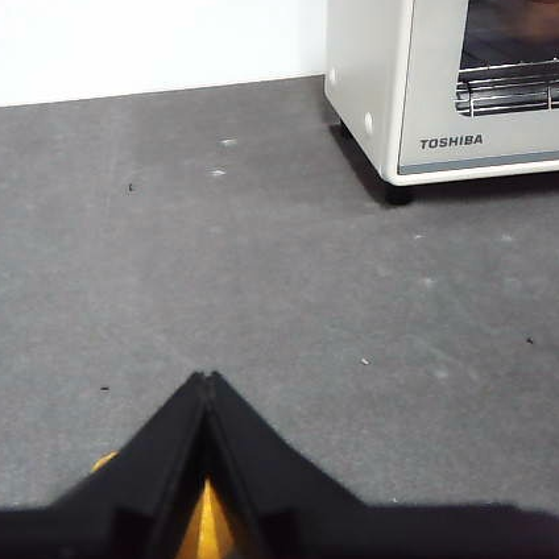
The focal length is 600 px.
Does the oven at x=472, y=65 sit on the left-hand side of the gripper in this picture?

No

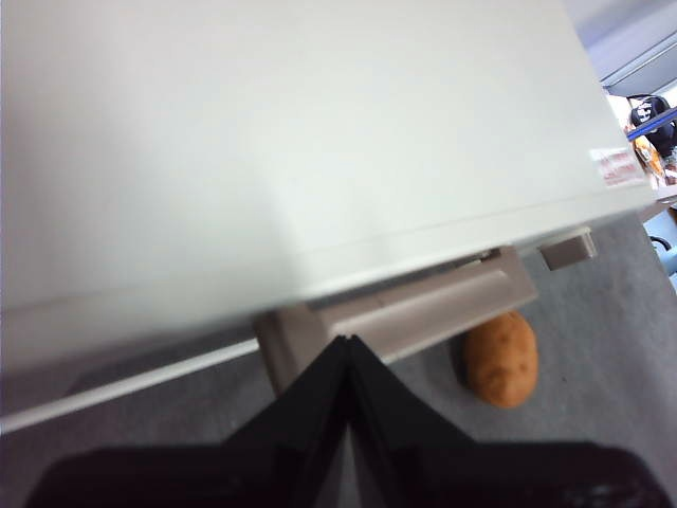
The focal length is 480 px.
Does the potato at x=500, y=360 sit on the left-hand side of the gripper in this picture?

No

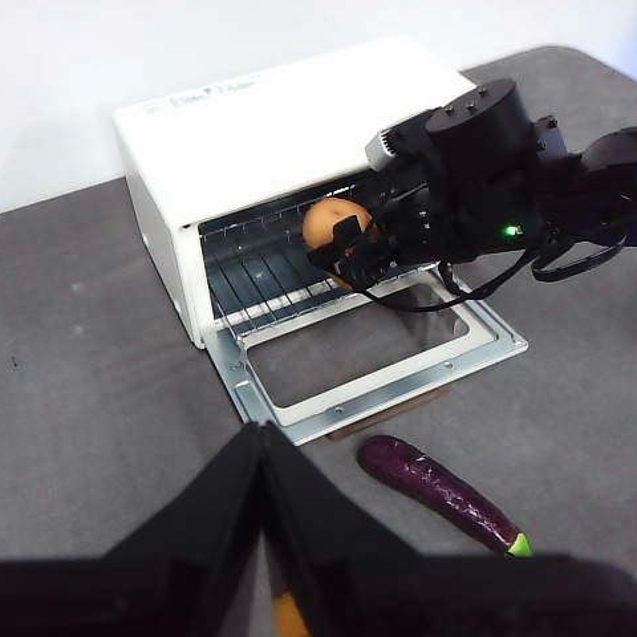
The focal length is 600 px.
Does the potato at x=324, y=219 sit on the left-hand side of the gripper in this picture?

No

